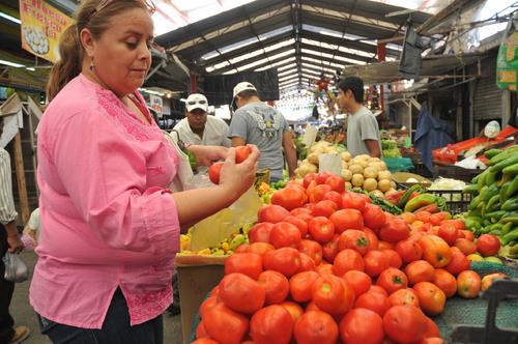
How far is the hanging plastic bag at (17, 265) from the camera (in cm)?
368.9
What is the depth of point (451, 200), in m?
3.469
